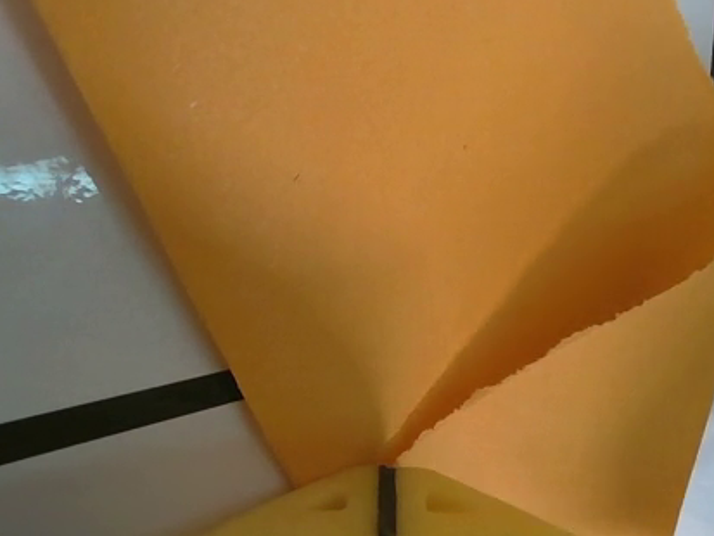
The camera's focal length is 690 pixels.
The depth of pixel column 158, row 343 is 7.2 cm.
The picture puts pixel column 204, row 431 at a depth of 7.8 cm.
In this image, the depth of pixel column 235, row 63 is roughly 7.2 cm.
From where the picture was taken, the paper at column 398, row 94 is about 8.7 cm away.
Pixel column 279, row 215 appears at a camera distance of 7.9 cm.
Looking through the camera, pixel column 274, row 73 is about 7.5 cm away.
